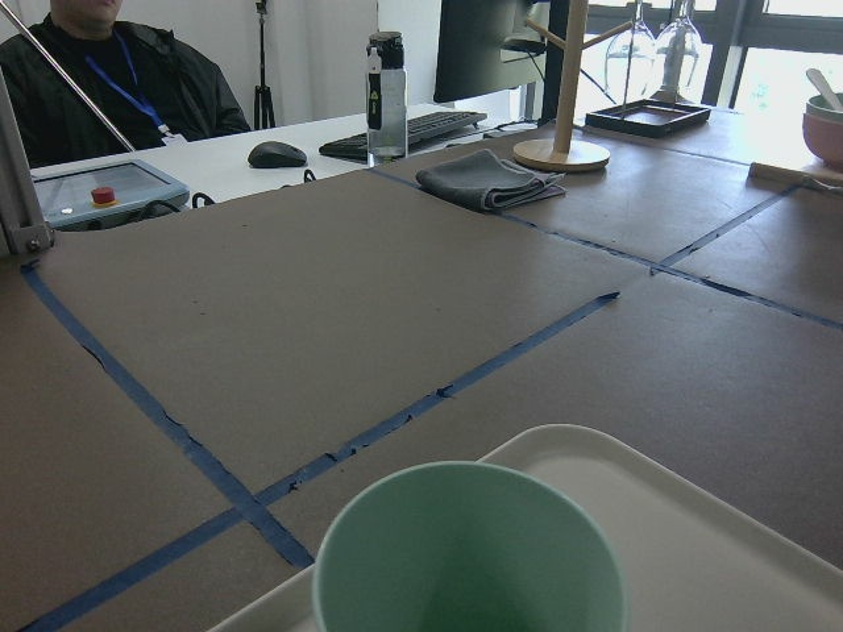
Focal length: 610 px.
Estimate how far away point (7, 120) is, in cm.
47.0
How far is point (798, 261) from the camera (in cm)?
53.2
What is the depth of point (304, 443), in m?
0.321
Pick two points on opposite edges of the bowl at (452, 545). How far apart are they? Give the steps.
Physical span ≈ 7.5 cm
Edge pixels: (322, 546), (609, 546)
Apparent span = 609 - 322 = 287 px
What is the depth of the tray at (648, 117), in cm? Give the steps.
Physical span ≈ 17.1 cm
Edge pixels: (595, 111), (697, 123)
Apparent span = √((697 - 595)² + (123 - 111)²) = 103 px
Depth = focal length × physical span / apparent span = 610 × 17.1 / 103 = 101.3 cm
